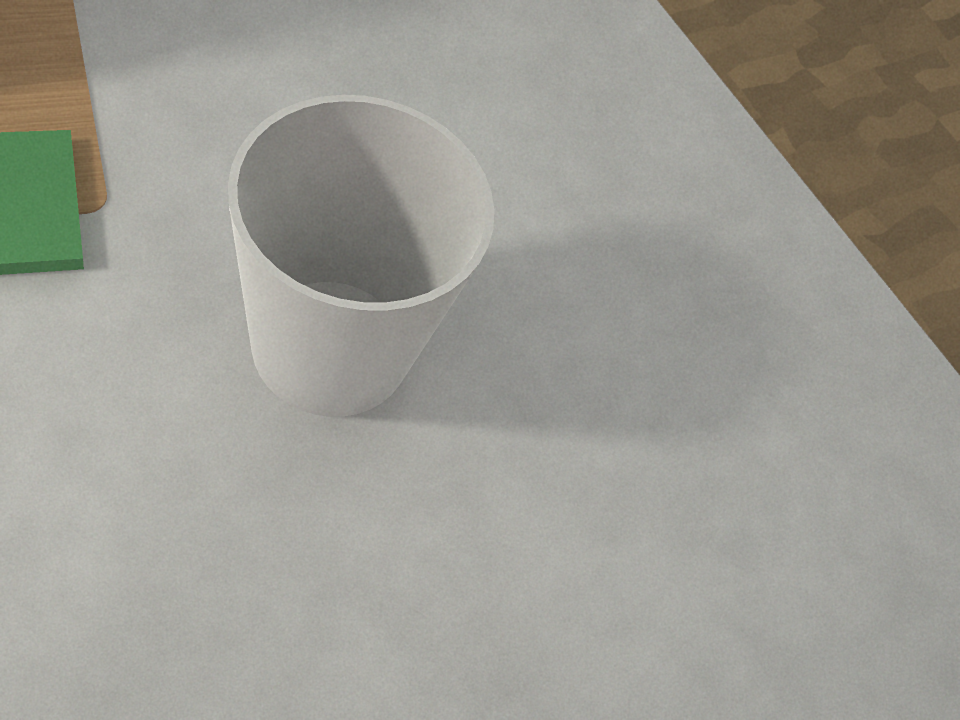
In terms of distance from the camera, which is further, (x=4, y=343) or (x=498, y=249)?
(x=498, y=249)

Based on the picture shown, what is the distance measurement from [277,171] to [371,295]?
0.083 metres

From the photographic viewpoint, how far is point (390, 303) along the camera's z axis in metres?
0.414

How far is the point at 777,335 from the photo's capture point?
1.856 ft

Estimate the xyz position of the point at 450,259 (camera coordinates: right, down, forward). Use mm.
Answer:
(-11, -36, 472)

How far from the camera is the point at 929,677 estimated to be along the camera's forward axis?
19.58 inches

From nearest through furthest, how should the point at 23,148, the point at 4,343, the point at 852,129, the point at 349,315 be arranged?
the point at 349,315, the point at 4,343, the point at 23,148, the point at 852,129

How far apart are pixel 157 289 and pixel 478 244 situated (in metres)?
0.148

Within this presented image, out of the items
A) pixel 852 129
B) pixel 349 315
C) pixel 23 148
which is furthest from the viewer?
pixel 852 129

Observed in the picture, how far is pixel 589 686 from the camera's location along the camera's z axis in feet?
1.532

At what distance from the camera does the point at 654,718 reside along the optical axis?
46.6cm

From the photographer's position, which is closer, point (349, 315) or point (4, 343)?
point (349, 315)

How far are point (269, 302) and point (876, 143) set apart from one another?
1423 millimetres

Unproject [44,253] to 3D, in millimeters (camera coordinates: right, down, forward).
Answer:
(-167, -41, 500)

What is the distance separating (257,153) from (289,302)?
58mm

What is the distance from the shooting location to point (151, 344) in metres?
0.499

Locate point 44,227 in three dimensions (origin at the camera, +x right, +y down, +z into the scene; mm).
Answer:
(-169, -52, 505)

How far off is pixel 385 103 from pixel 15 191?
0.161 m

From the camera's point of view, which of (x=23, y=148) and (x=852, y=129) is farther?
(x=852, y=129)

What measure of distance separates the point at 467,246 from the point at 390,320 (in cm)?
4.9

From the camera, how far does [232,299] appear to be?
1.697 feet

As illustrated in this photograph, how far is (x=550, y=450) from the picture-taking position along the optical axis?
20.19 inches

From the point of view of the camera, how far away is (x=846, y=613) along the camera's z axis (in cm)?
50.4
